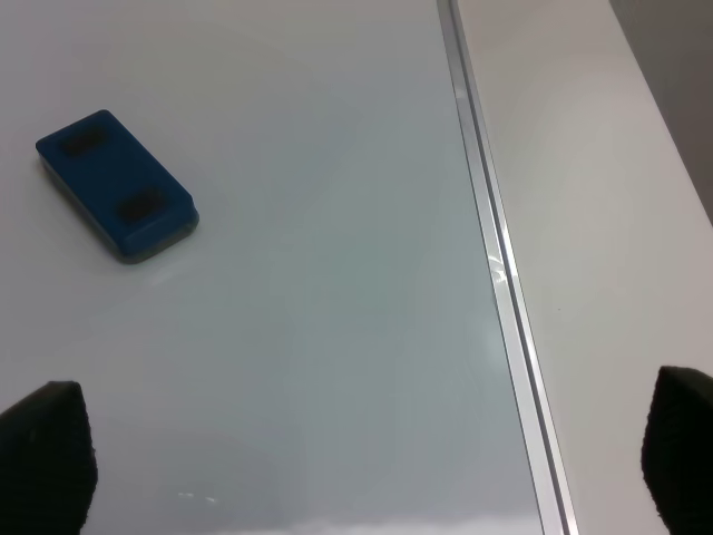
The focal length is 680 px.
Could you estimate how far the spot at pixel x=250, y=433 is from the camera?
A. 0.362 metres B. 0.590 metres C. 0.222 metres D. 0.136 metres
A. 0.362 metres
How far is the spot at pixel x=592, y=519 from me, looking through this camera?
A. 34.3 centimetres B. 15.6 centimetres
A. 34.3 centimetres
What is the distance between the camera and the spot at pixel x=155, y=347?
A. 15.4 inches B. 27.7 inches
A. 15.4 inches
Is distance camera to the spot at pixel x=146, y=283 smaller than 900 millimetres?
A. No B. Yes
B. Yes
